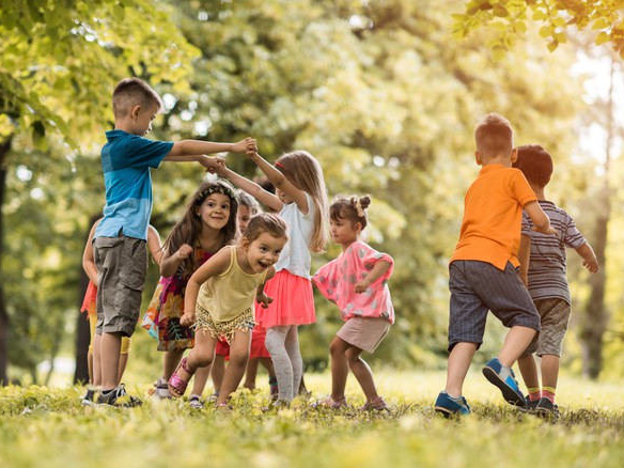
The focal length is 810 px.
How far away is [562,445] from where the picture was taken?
3583 mm

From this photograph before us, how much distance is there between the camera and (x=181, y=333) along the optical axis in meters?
6.51

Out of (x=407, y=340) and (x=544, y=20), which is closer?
(x=544, y=20)

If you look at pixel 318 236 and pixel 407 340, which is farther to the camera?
pixel 407 340

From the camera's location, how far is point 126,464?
2.66m

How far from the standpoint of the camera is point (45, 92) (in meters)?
10.8

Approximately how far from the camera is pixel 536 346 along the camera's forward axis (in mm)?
6065

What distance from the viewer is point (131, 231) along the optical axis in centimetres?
560

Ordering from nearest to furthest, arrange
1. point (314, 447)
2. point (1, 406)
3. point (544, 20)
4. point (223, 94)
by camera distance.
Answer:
point (314, 447), point (1, 406), point (544, 20), point (223, 94)

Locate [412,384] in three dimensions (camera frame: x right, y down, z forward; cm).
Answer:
(119, 178, 954)

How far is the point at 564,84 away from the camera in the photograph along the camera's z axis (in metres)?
17.6

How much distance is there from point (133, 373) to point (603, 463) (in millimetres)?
24930

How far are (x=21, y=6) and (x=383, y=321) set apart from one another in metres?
4.26

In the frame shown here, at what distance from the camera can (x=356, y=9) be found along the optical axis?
1786cm

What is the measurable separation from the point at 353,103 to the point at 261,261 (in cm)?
971

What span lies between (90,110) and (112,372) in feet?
19.1

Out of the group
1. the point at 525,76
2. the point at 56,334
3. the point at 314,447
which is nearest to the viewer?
the point at 314,447

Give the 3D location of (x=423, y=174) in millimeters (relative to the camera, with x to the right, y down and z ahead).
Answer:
(2487, -1321, 17948)

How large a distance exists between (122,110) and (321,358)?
1330cm

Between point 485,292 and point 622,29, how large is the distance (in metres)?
2.94

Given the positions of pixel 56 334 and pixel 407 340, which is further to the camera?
pixel 56 334

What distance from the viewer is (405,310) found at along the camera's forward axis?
60.0ft

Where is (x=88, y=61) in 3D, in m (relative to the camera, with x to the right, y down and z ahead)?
(-2.88, -2.22, 10.35)
